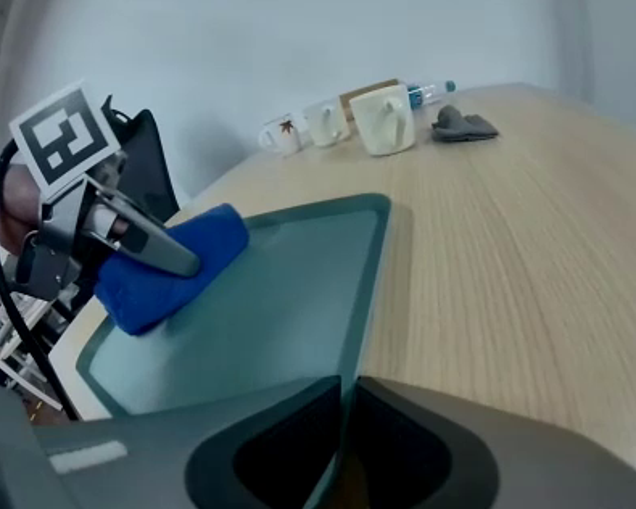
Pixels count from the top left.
Camera distance of the point at <206, 181>? Answer in a sentence. Answer: The camera is separated from the point at <206, 181> by 1156 millimeters.
Where in the image do you see the tray, and how far from the camera (in millimeters)? Answer: <361, 300>, 147 millimeters
Where in the image do you see a can, and how far from the camera (in millimeters)? Answer: I can't find the can in this picture.
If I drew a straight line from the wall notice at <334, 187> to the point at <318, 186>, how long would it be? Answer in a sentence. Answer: This image doesn't seem to have a wall notice in it.
